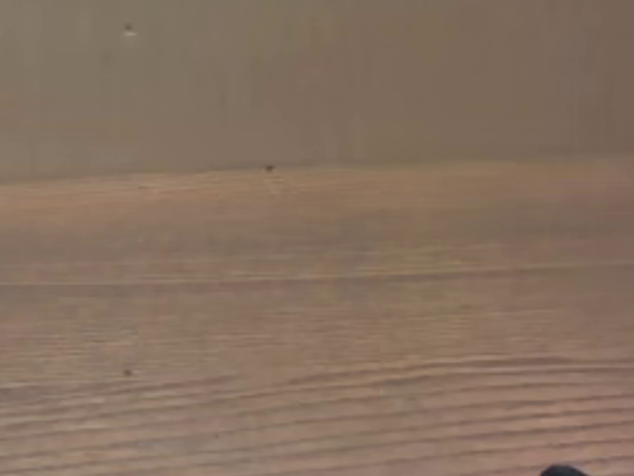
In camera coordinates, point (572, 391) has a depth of 42.1 cm.
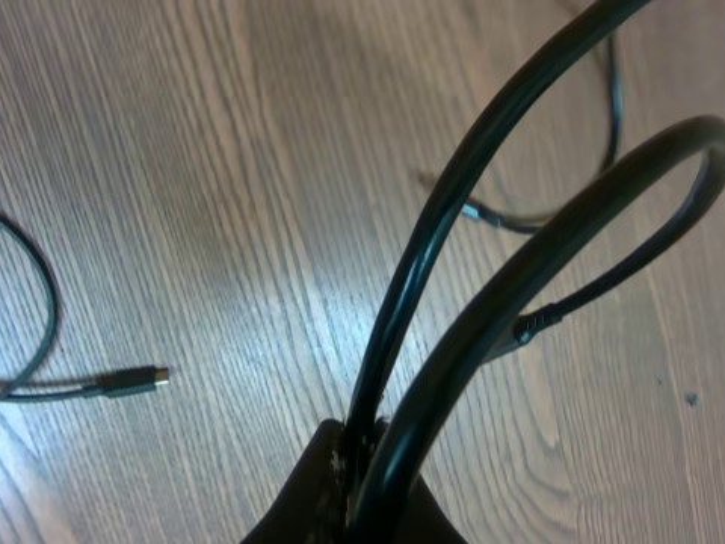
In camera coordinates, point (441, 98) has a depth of 26.6 cm.
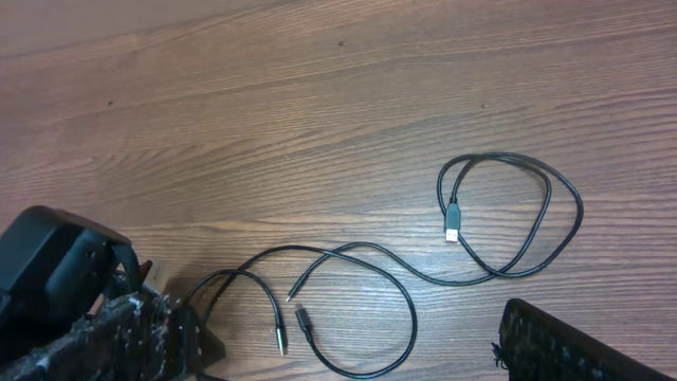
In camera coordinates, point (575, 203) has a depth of 36.4 cm.
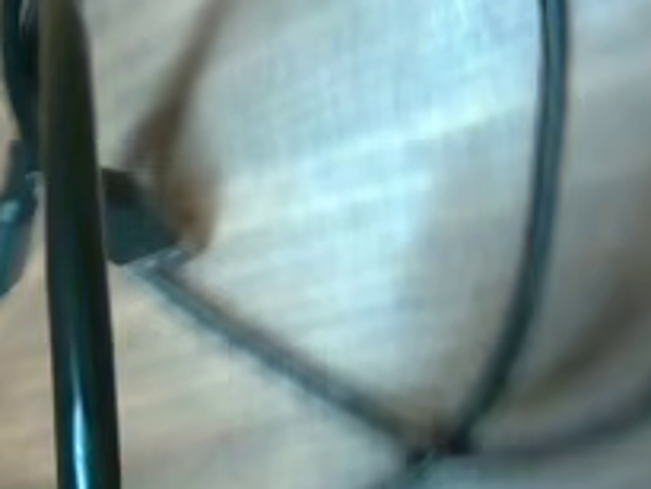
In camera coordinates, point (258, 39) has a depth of 22.2 cm.
